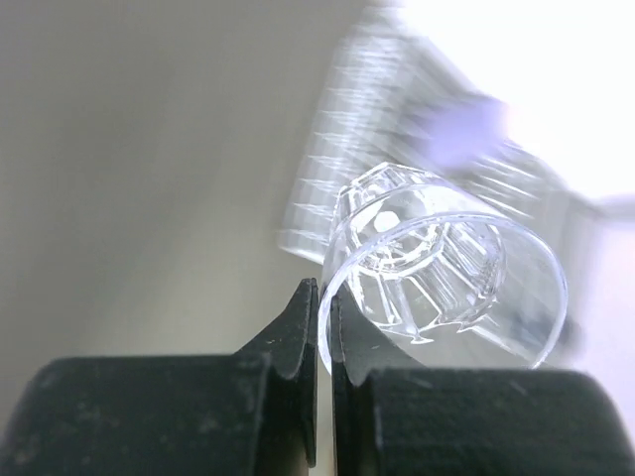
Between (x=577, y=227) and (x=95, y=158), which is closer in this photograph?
(x=95, y=158)

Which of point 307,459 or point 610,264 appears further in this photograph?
point 610,264

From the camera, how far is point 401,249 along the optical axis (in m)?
0.18

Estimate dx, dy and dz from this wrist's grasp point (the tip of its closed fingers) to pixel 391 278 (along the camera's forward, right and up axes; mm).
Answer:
(32, 31, 1)

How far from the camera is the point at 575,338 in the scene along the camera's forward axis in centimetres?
84.6

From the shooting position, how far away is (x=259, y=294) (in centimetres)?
43.1

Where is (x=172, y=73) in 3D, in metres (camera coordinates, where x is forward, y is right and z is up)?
(0.381, -0.149, 0.163)

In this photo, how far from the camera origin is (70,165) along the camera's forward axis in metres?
0.33

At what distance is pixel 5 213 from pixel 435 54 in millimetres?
609

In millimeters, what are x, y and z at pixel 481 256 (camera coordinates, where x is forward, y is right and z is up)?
(175, 72, -8)

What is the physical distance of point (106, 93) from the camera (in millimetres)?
346

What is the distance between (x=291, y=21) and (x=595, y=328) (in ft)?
2.80

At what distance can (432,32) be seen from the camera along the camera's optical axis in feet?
1.98

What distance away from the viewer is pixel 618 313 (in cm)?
80.2

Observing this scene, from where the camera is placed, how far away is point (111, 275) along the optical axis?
34.5 centimetres

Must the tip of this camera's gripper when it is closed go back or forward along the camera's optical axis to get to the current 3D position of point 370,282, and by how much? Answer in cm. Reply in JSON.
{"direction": "forward", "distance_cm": 2.9}

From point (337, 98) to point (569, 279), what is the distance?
738mm

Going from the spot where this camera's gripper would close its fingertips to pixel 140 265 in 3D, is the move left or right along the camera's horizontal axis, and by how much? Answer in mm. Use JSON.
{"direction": "left", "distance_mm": 171}

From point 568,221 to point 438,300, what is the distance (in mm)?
917

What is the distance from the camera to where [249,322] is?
0.42 m

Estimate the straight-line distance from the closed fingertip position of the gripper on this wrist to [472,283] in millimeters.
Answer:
73

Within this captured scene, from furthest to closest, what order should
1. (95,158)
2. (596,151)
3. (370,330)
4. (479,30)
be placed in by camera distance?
(596,151)
(479,30)
(95,158)
(370,330)

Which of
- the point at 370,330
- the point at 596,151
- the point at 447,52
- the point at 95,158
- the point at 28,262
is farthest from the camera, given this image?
the point at 596,151

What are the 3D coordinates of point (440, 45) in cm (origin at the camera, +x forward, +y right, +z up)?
(62.5, 19.1, 31.5)

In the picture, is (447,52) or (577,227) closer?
(447,52)

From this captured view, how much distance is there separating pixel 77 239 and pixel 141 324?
0.09 metres

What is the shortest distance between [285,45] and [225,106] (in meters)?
0.12
